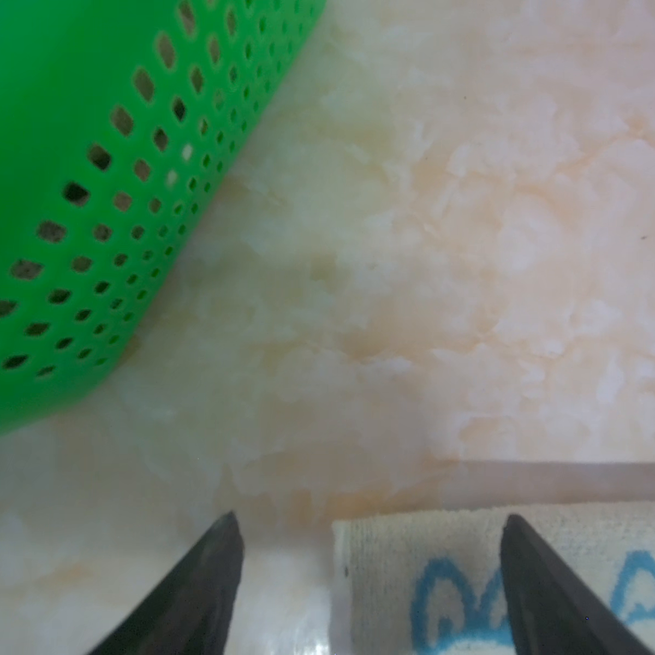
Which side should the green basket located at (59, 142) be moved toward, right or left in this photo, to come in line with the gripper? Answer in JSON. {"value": "right"}
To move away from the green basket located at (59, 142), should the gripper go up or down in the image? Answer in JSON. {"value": "down"}
